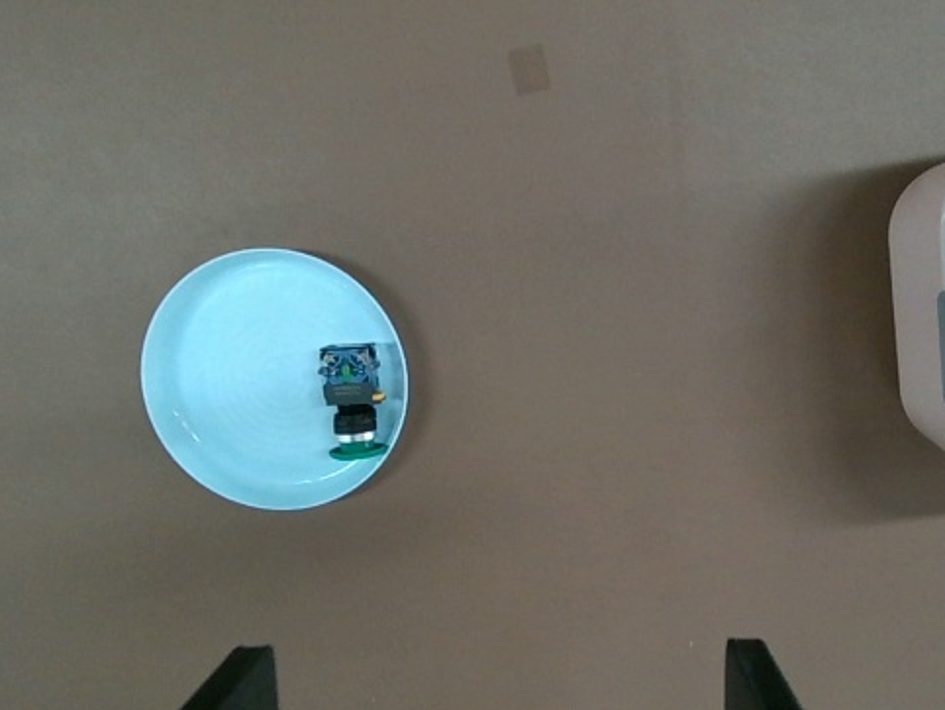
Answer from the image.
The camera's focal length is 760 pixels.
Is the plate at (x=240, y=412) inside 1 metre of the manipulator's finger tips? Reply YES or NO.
YES.
